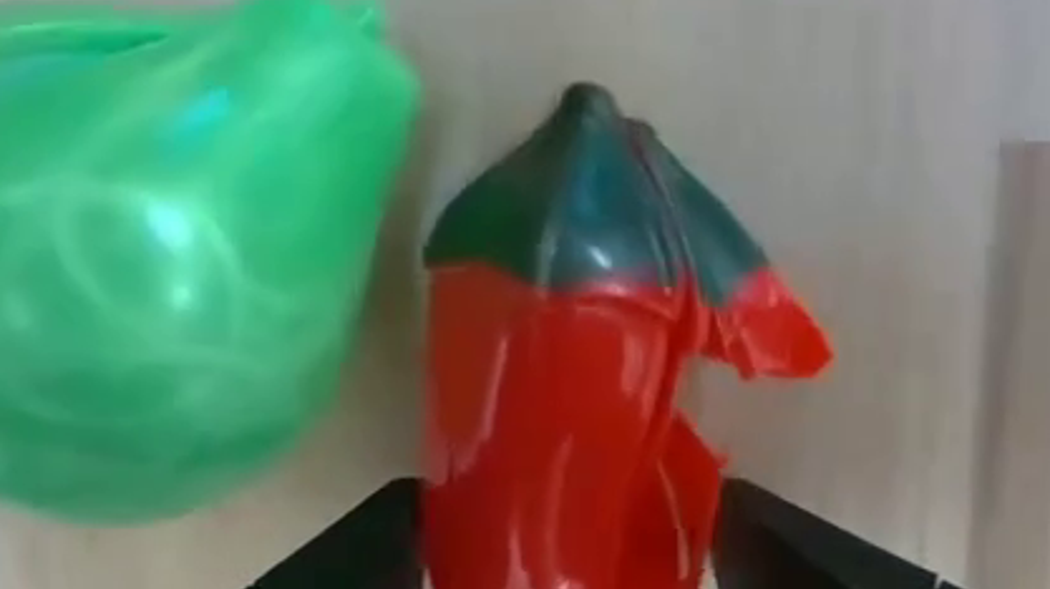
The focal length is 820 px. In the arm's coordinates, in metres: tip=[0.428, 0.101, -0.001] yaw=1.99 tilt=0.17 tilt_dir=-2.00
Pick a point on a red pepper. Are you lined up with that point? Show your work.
Red pepper: pixel (580, 504)
Where the gripper would land: (588, 518)
Offset right in the image ≈ 0.000 m
Offset up in the image ≈ 0.009 m
Image right, in the arm's axes = (cos(yaw), sin(yaw)) = (cos(1.99), sin(1.99)) = (-0.407, 0.913)
Image up, in the arm's axes = (-sin(yaw), cos(yaw)) = (-0.913, -0.407)
Move = offset right · image right + offset up · image up = 0.000 · (-0.407, 0.913) + 0.009 · (-0.913, -0.407) = (-0.008, -0.004) m
New position = tip + move = (0.428, 0.101) + (-0.008, -0.004) = (0.420, 0.097) m
Distance to move = √((-0.008)² + (-0.004)²) = 0.009 m
Lined up (within 0.02 m)? 0.009 < 0.02, so yes
